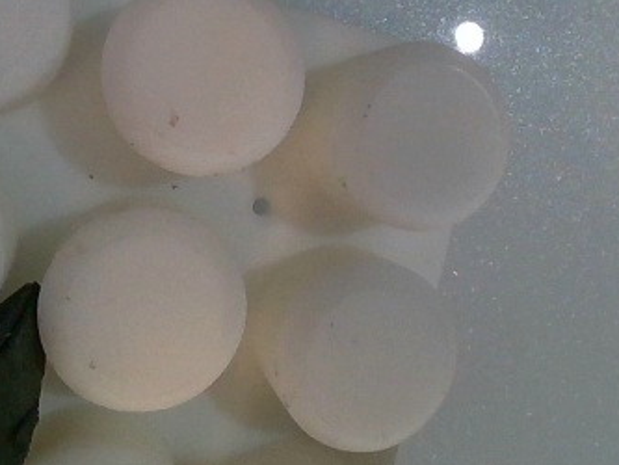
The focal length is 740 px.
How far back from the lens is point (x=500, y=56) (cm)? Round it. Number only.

14

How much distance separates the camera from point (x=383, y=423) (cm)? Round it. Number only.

11

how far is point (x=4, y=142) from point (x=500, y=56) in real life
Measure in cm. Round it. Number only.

9

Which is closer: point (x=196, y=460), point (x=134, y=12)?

point (x=134, y=12)

